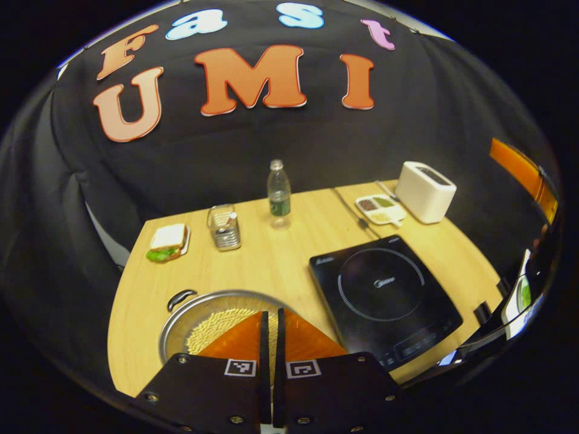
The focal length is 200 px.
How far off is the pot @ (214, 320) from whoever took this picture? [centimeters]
Estimated at 29.5 cm.

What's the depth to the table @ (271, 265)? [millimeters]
Approximately 467 mm.

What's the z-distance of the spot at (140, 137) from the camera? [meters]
Roughly 0.493 m.

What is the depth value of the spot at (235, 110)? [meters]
Maybe 0.551 m.

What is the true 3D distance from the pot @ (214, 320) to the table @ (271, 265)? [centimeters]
I'd say 21.4 cm.

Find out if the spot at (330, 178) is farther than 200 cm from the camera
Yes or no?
no

